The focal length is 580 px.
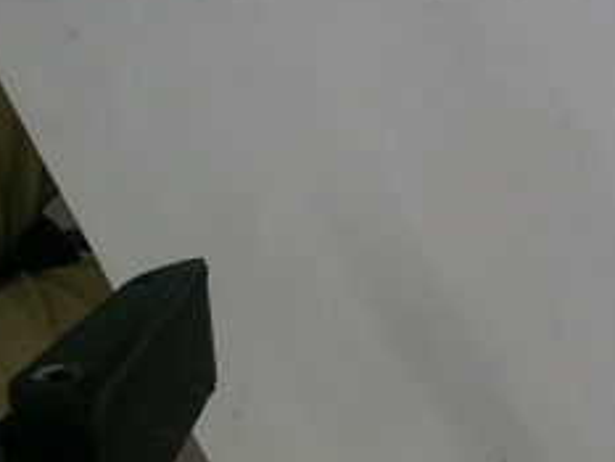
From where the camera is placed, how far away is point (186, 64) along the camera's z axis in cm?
27.8

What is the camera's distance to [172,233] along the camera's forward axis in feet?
0.863

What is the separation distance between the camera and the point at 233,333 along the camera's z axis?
0.815ft

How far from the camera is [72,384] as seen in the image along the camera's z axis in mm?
67

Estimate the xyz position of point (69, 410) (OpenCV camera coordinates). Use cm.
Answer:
(-2.5, 1.9, 6.5)

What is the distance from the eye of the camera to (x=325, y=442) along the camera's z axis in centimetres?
23.1

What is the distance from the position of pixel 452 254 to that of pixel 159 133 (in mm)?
143

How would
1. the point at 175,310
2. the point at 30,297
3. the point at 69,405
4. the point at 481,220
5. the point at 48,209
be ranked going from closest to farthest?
the point at 69,405 → the point at 175,310 → the point at 481,220 → the point at 30,297 → the point at 48,209

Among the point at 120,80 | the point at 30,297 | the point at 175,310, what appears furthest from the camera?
the point at 30,297

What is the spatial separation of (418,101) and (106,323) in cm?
19.9

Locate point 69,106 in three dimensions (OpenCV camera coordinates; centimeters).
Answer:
(-10.8, -5.7, 28.6)

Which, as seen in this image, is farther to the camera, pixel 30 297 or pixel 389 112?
pixel 30 297

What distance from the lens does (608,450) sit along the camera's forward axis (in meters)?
0.206

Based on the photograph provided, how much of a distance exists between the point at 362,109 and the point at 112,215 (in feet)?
0.398

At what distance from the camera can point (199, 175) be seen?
26.6 centimetres

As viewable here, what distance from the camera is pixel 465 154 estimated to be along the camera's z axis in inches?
9.49

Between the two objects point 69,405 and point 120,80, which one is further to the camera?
point 120,80

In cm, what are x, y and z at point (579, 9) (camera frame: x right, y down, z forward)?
(12.0, -9.9, 24.3)

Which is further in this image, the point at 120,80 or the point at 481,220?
the point at 120,80

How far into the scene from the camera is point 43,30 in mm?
297

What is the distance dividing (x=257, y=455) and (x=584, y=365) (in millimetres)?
138

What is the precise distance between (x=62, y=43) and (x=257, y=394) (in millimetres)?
190

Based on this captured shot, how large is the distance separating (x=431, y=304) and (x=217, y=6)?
0.170 m
